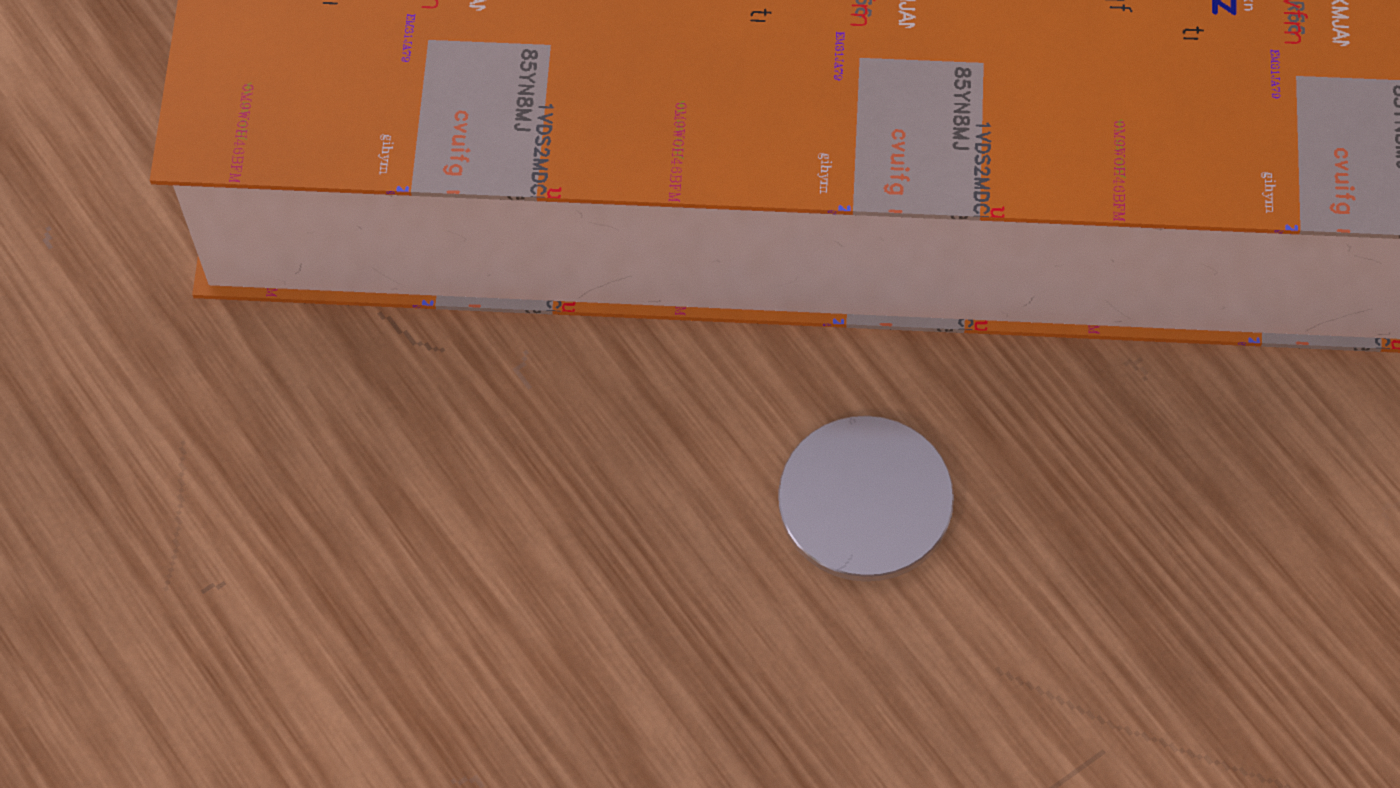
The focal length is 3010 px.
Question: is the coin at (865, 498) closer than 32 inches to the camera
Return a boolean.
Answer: true

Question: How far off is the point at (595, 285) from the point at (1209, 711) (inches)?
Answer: 3.7

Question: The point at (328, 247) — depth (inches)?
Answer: 15.0

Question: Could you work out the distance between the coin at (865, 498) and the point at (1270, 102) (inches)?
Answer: 2.7

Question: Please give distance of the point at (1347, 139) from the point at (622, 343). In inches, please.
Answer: 3.7

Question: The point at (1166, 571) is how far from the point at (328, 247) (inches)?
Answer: 4.4

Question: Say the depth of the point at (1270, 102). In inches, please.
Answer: 14.5

